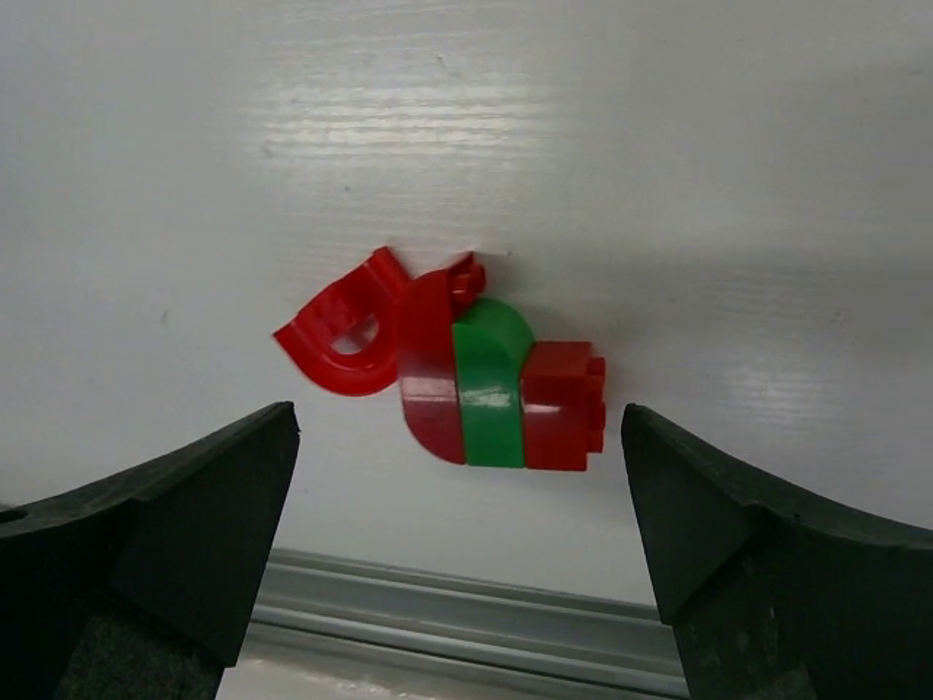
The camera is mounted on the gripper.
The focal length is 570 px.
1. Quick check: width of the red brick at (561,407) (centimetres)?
2.4 centimetres
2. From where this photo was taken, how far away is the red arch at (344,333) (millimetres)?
195 millimetres
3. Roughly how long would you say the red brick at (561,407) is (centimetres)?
4.0 centimetres
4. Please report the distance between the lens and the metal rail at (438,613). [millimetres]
253 millimetres
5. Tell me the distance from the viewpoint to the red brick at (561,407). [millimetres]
166 millimetres
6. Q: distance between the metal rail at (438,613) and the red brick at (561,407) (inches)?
5.5 inches
